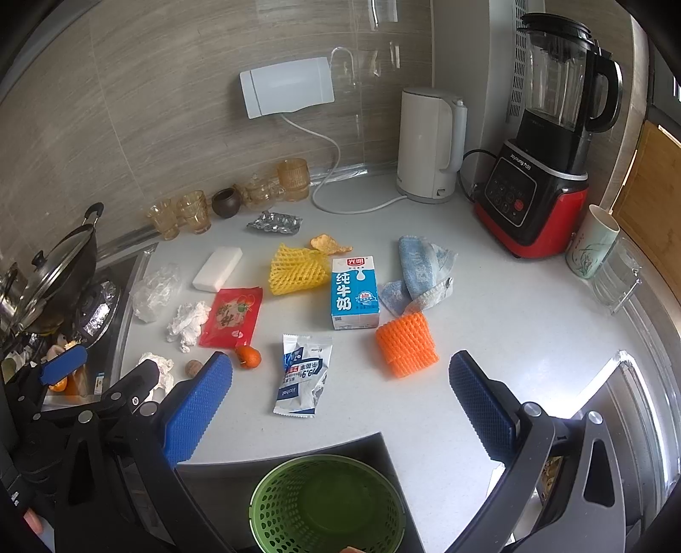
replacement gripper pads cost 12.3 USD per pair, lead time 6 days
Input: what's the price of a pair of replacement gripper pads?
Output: A pair costs 12.3 USD.
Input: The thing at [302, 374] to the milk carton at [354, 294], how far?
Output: roughly 12.9 centimeters
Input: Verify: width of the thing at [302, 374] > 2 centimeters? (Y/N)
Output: Y
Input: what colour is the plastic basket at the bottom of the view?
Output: The basket is green.
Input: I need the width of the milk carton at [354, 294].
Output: It measures about 6.5 centimeters.
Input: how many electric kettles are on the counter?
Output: just one
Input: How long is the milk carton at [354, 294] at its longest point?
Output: Probably 11.0 centimeters.
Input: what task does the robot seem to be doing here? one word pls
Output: Cleaning
